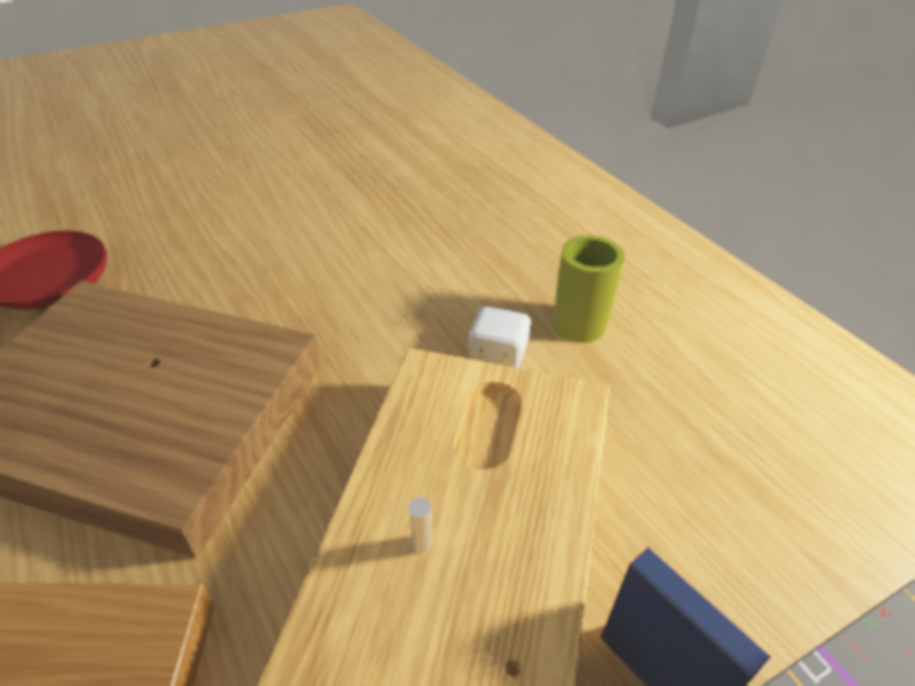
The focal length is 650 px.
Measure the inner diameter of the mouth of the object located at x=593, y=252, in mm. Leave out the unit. 25
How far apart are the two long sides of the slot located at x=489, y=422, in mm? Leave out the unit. 24
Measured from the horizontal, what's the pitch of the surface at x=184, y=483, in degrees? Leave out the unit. 0
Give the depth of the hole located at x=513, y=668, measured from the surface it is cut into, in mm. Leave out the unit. 5
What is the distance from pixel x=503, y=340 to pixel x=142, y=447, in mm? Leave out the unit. 174
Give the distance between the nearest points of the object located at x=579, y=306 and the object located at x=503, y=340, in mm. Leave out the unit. 20
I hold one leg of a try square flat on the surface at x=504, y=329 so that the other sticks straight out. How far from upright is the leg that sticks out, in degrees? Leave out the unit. 2
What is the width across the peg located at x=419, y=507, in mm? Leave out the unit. 8
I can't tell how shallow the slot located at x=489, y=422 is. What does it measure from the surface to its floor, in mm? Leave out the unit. 7
